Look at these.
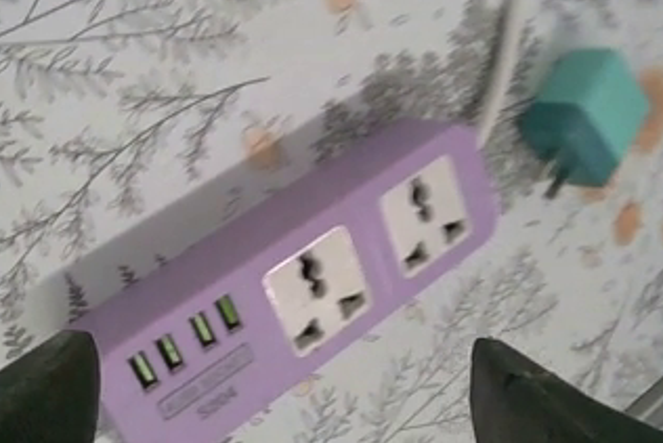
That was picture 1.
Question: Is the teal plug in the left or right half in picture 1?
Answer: right

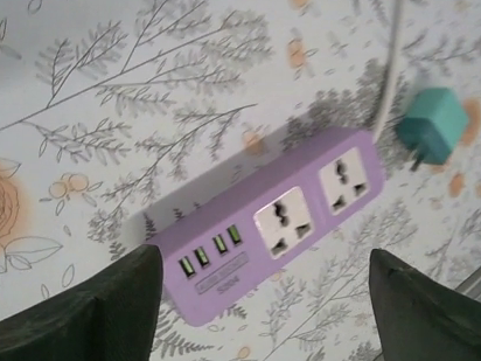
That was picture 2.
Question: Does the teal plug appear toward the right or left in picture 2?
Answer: right

